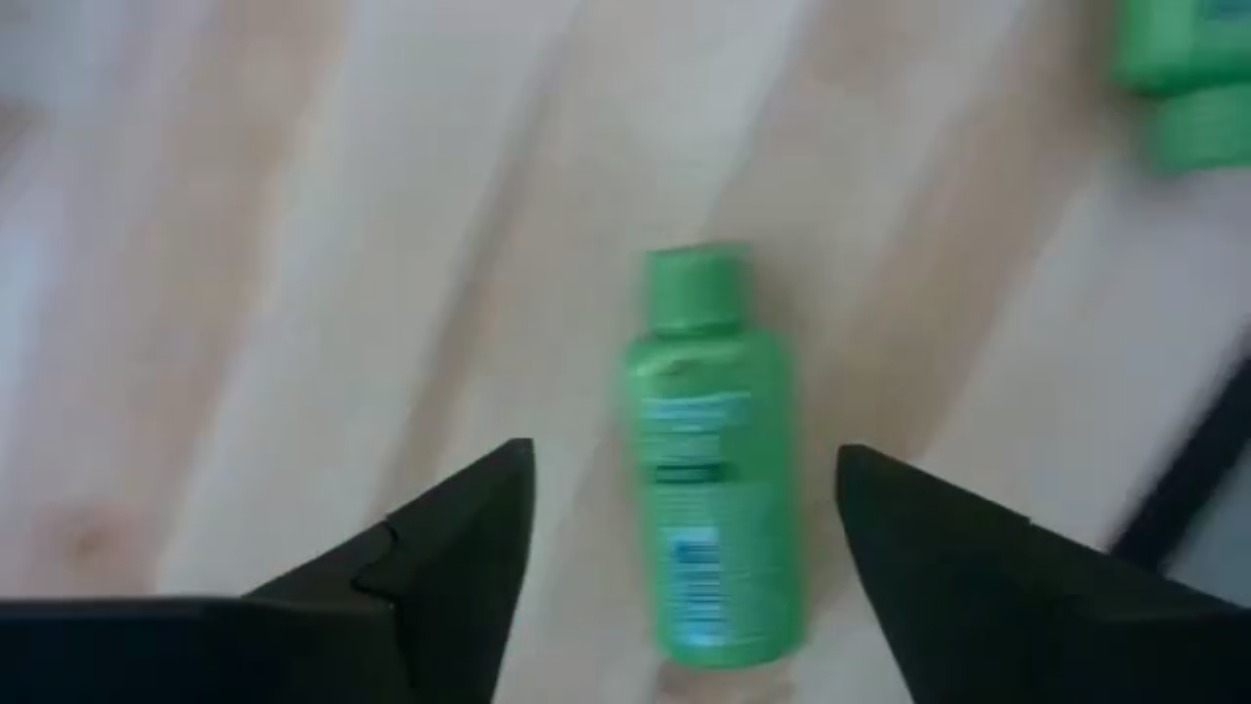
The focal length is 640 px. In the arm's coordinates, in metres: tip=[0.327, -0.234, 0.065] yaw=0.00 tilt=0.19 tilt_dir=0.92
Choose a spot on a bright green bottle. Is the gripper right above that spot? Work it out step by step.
Bright green bottle: pixel (710, 403)
Where the gripper would land: (662, 421)
Gap right in the image ~ 0.010 m
Gap up in the image ~ 0.004 m
Image right, in the arm's axes = (cos(yaw), sin(yaw)) = (cos(0.00), sin(0.00)) = (1.000, 0.000)
Image up, in the arm's axes = (-sin(yaw), cos(yaw)) = (0.000, 1.000)
Move = gap right * image right + gap up * image up = 0.010 * (1.000, 0.000) + 0.004 * (0.000, 1.000) = (0.010, 0.004) m
Goal = tip + move = (0.327, -0.234) + (0.010, 0.004) = (0.337, -0.230) m
Length of the move = sqrt(0.010**2 + 0.004**2) = 0.011 m
Lined up (within 0.02 m)? 0.011 < 0.02, so yes
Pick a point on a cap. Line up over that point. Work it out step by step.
Cap: pixel (696, 276)
Where the gripper would land: (662, 421)
Gap right in the image ~ 0.006 m
Gap up in the image ~ 0.031 m
Image right, in the arm's axes = (cos(yaw), sin(yaw)) = (cos(0.00), sin(0.00)) = (1.000, 0.000)
Image up, in the arm's axes = (-sin(yaw), cos(yaw)) = (0.000, 1.000)
Move = gap right * image right + gap up * image up = 0.006 * (1.000, 0.000) + 0.031 * (0.000, 1.000) = (0.006, 0.031) m
Goal = tip + move = (0.327, -0.234) + (0.006, 0.031) = (0.333, -0.203) m
Length of the move = sqrt(0.006**2 + 0.031**2) = 0.032 m
Lined up to begin with (within 0.02 m)? 0.032 >= 0.02, so no
